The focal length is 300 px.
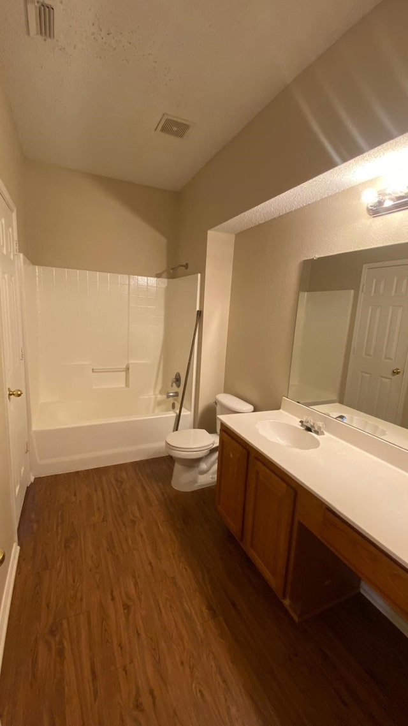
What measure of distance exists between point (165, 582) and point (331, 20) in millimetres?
2698

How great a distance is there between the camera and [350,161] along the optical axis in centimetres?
130

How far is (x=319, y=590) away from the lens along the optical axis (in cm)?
142

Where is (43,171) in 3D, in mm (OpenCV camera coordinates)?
(-1422, -1694, 2652)

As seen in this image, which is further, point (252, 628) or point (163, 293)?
point (163, 293)

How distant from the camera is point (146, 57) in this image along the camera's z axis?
149cm

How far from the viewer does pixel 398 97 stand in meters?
1.11

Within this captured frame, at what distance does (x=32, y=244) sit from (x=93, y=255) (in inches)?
20.7

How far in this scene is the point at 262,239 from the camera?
2.27 meters

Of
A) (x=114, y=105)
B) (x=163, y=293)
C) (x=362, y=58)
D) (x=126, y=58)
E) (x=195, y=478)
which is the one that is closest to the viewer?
(x=362, y=58)

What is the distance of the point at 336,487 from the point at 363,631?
2.71ft

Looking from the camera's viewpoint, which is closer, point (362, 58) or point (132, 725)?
point (132, 725)

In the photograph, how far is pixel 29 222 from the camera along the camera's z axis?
2.69 metres

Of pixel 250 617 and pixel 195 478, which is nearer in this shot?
pixel 250 617

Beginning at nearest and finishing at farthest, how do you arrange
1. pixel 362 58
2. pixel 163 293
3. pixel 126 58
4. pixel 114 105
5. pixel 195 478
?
pixel 362 58
pixel 126 58
pixel 114 105
pixel 195 478
pixel 163 293

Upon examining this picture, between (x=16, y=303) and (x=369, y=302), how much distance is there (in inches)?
85.5

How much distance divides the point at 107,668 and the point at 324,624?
3.21ft

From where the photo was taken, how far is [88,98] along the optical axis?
5.88 ft

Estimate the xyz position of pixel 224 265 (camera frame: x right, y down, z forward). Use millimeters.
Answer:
(177, -859, 2643)

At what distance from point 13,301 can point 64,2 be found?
1.43 m

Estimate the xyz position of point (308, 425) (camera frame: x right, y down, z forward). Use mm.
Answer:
(612, 365, 1755)

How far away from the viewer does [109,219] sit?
2.97m

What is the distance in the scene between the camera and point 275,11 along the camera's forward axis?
123 cm
